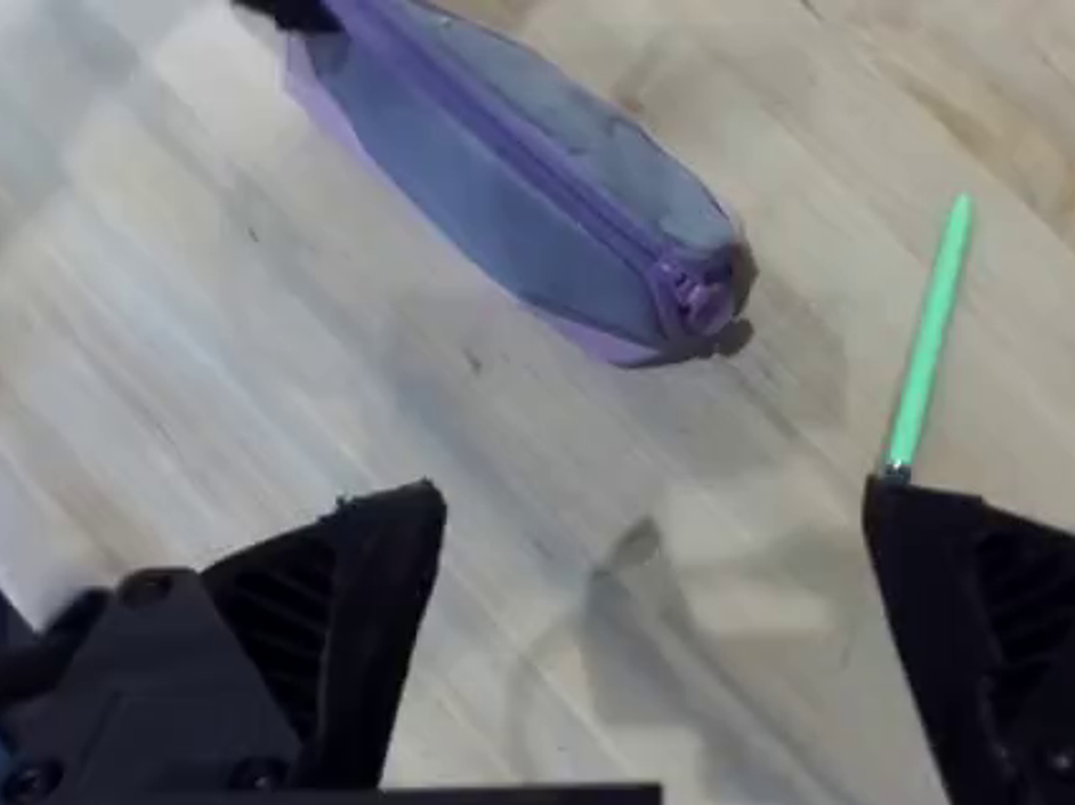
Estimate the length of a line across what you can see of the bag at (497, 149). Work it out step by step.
Actual size ~ 7.9 cm
Edges: (432, 223), (564, 74)
Apparent size = sqrt((564 - 432)**2 + (223 - 74)**2) = 199 px
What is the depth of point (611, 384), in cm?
39.7
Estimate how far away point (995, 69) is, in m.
0.380
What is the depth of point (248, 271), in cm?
42.3
